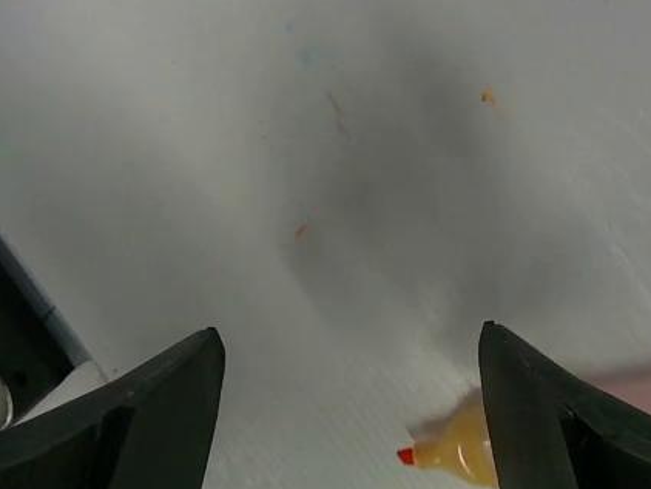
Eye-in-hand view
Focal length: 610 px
> For the surface at x=2, y=374 and the surface at x=560, y=42, whose distance to the camera is larger?
The surface at x=2, y=374
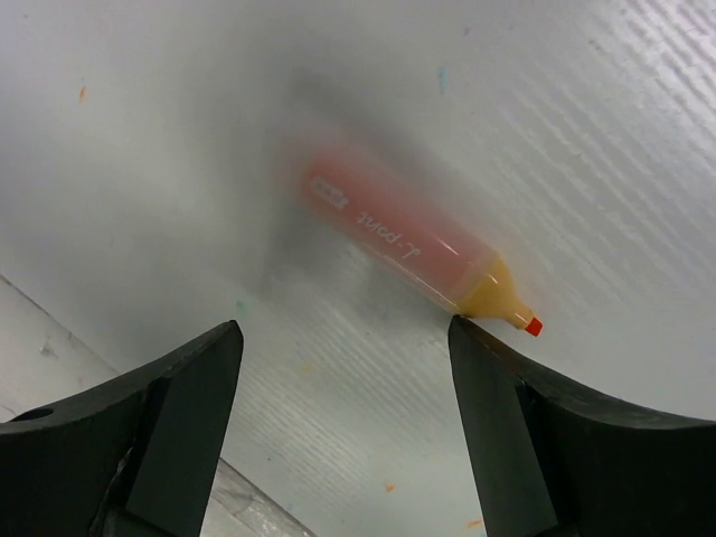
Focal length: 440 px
> For the surface at x=603, y=68 and the surface at x=610, y=327, whose distance to the camera is larger?
The surface at x=610, y=327
